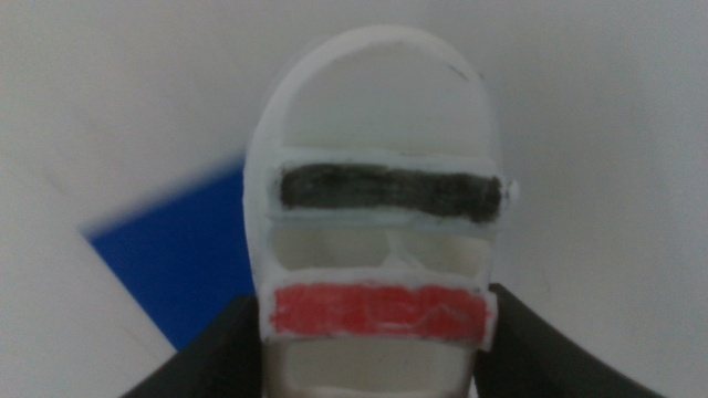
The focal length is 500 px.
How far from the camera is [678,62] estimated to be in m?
0.199

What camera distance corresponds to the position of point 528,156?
20.5 cm

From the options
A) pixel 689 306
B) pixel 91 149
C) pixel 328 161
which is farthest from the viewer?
pixel 689 306

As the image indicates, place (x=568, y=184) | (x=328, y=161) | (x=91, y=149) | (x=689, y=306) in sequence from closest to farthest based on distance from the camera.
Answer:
(x=328, y=161), (x=91, y=149), (x=568, y=184), (x=689, y=306)

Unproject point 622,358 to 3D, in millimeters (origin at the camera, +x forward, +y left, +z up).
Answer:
(254, -133, -79)

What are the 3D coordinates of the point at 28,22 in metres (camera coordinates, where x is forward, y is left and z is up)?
(0.163, 0.108, 0.058)

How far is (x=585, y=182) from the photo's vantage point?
0.214 metres

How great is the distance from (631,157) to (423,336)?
168 millimetres

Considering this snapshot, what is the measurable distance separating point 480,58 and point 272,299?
0.136 metres

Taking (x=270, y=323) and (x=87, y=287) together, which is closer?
(x=270, y=323)

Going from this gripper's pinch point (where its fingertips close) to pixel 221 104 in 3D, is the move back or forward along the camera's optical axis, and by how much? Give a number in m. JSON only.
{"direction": "forward", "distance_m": 0.061}

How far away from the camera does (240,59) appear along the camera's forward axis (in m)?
0.176

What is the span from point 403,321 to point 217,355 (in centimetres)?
3.3

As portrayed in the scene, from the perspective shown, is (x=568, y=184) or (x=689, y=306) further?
(x=689, y=306)

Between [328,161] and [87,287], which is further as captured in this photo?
[87,287]

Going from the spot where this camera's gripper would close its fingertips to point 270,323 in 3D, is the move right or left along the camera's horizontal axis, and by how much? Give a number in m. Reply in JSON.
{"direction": "left", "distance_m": 0.020}

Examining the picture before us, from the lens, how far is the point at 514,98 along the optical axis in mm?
195

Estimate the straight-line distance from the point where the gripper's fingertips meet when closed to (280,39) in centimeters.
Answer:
10.8

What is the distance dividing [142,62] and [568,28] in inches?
6.05

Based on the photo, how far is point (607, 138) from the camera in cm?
20.7

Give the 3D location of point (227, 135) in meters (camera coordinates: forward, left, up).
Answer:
(0.184, 0.048, 0.024)

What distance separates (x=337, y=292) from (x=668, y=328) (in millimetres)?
235

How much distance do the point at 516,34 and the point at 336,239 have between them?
0.134m

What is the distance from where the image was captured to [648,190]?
221 millimetres

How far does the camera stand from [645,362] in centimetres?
25.7

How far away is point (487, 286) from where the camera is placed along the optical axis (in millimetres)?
214

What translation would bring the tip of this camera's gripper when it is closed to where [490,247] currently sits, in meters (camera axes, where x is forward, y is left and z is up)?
(0.087, -0.050, 0.010)
